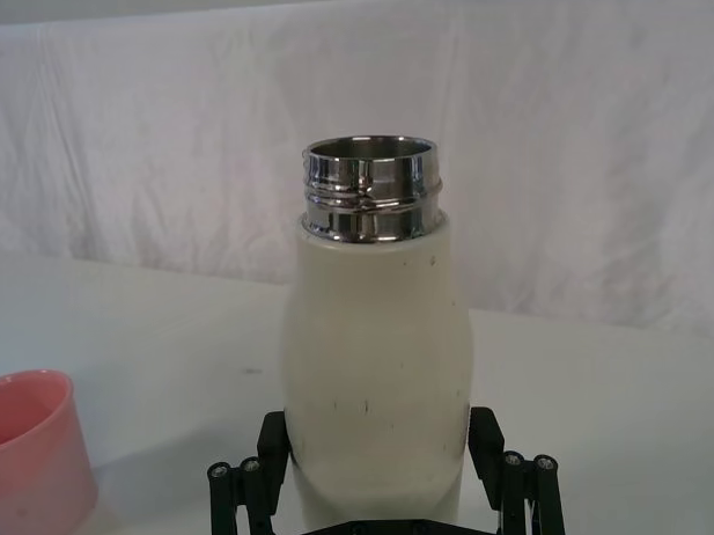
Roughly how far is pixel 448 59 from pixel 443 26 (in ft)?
0.101

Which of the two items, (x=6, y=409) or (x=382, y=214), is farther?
(x=6, y=409)

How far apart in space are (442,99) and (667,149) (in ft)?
0.731

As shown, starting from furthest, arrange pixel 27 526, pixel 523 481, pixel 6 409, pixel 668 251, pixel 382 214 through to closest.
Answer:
pixel 668 251, pixel 6 409, pixel 27 526, pixel 523 481, pixel 382 214

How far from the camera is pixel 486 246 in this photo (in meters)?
0.517

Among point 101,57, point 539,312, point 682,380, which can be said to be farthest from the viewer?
point 101,57

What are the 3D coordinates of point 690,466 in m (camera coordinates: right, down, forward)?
(0.217, 0.129, 0.290)

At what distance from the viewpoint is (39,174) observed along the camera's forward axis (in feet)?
2.284

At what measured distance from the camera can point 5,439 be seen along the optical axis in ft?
0.886

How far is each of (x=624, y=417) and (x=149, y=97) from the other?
24.59 inches

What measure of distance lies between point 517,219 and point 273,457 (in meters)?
0.416

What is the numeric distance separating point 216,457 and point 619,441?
28.1cm

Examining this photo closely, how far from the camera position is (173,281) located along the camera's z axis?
0.579 m

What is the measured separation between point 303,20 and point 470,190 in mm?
257

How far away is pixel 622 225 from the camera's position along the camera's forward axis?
18.57 inches

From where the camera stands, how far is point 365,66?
0.487 meters

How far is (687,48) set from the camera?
40.3cm

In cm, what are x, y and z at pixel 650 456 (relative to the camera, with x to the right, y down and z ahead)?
(19.7, 12.7, 29.8)

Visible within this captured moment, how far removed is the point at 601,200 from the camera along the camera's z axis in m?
0.468

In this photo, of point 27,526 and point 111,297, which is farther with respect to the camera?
point 111,297

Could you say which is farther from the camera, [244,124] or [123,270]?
[123,270]

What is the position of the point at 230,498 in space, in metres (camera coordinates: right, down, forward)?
(-0.040, 0.073, 0.141)

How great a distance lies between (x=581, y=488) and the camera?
279 mm
